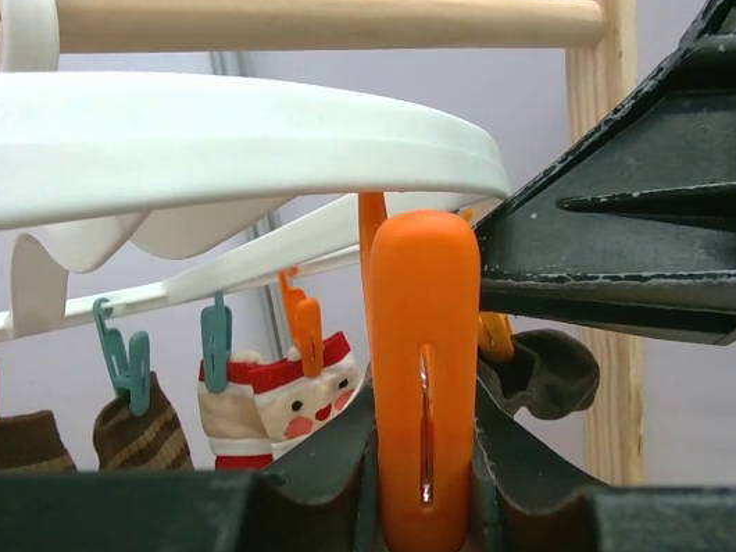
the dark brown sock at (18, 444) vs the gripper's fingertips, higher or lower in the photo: lower
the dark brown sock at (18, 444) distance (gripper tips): 284 millimetres
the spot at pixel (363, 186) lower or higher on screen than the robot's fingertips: higher
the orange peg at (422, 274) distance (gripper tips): 77 millimetres
